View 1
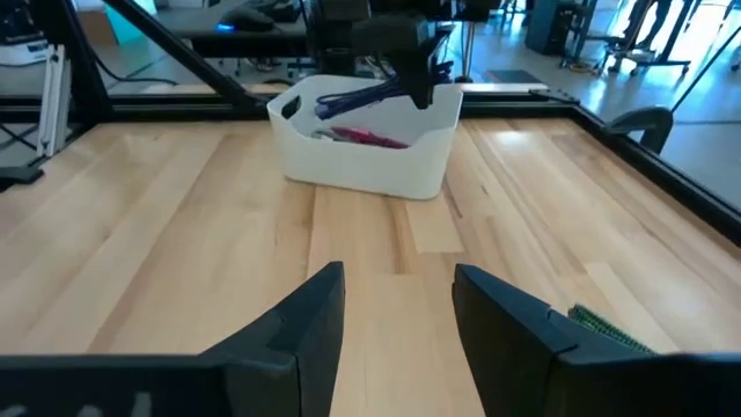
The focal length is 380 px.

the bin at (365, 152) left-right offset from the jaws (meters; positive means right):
-0.014
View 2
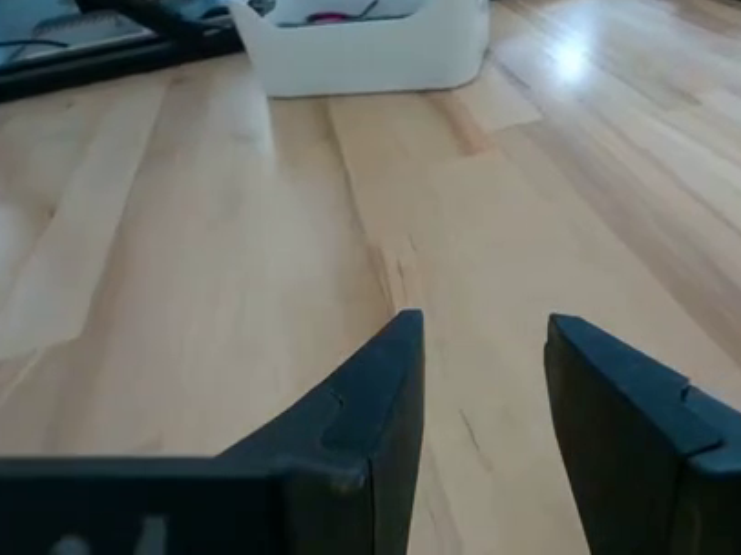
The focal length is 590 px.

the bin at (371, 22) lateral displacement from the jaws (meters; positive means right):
-0.057
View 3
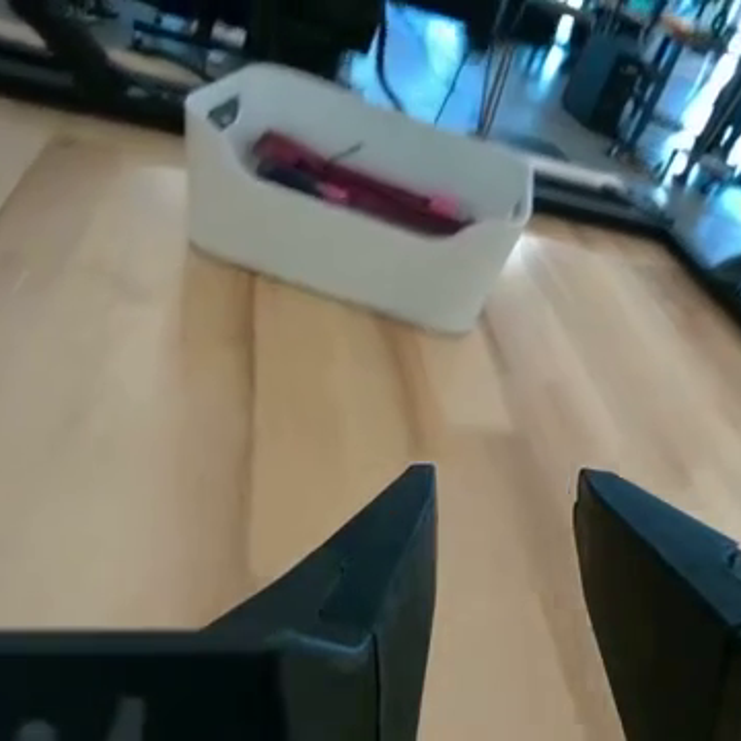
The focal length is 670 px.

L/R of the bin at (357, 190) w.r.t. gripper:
left
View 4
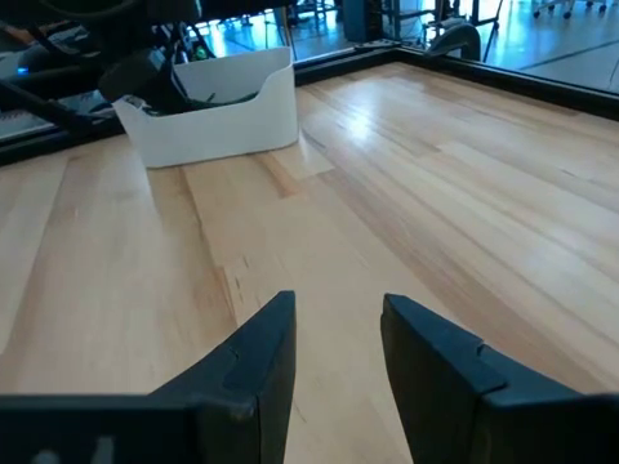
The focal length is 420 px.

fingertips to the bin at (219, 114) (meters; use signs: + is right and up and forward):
(-0.097, 0.022, 0.345)
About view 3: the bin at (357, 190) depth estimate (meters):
0.456
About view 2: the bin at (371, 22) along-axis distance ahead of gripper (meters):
0.351
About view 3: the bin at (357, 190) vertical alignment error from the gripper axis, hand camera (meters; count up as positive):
0.014
